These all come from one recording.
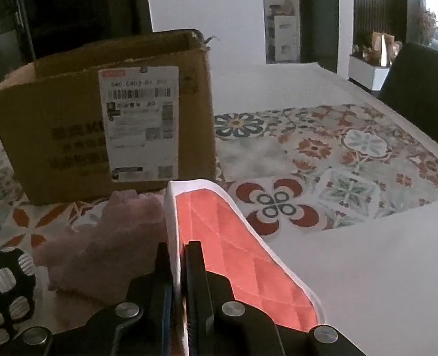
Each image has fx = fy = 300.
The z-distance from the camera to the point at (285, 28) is 332cm.
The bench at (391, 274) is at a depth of 23cm.
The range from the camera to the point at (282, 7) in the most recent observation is 337cm.
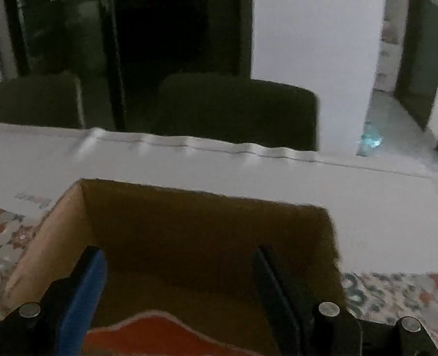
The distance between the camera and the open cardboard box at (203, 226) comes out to 27cm.
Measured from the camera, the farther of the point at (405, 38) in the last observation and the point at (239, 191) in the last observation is the point at (405, 38) in the last observation.
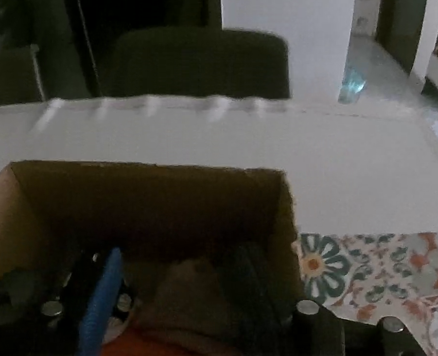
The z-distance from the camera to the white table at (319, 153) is 45cm.
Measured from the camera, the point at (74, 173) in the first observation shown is 30cm away.
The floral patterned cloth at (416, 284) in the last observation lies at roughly 29cm from the camera.
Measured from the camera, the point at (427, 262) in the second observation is 37cm away.
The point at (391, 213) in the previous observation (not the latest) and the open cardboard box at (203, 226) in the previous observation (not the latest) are 37cm apart.
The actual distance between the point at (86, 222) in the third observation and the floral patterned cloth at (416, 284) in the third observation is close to 38cm.
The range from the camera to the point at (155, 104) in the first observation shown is 28cm.
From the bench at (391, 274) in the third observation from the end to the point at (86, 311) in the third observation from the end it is 25cm.
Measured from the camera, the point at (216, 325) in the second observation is 30cm away.
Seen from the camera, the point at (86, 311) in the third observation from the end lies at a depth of 17cm.
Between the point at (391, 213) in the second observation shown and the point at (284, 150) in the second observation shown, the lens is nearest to the point at (391, 213) in the second observation shown.
